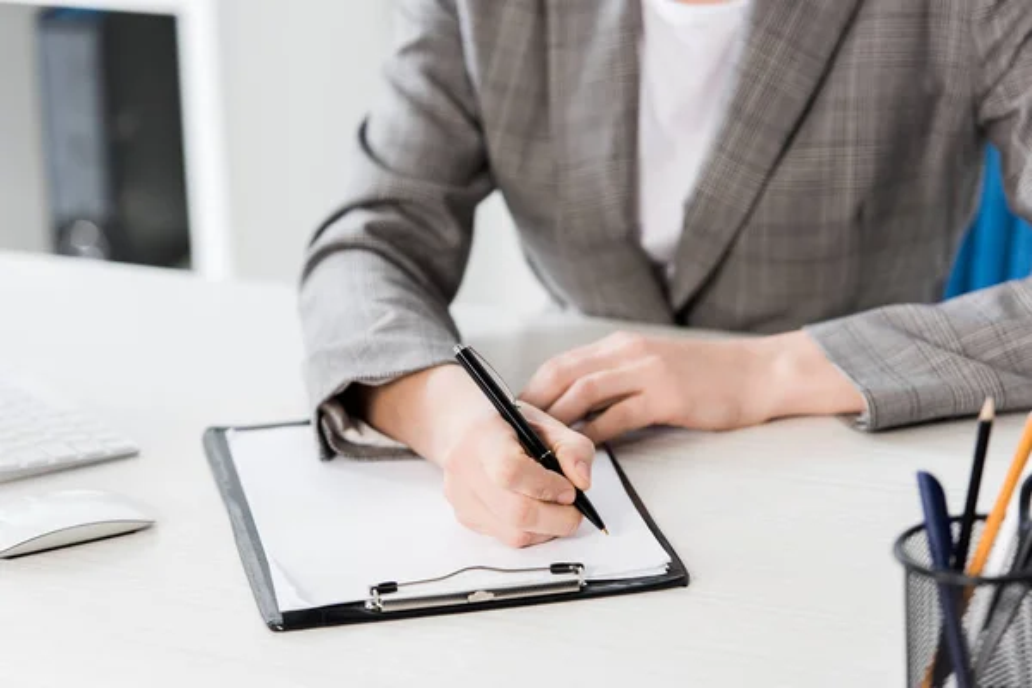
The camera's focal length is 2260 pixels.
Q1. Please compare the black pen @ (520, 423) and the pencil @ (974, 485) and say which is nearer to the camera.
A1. The pencil.

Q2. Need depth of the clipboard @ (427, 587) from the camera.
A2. 1.23 m.

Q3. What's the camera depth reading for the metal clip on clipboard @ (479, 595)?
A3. 1.22 m.

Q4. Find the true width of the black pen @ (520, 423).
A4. 0.01 m.

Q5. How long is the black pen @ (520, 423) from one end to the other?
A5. 0.14 m.

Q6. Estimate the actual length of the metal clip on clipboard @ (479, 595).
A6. 0.12 m.

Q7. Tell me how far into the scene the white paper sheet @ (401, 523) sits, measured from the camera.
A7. 1.31 m.

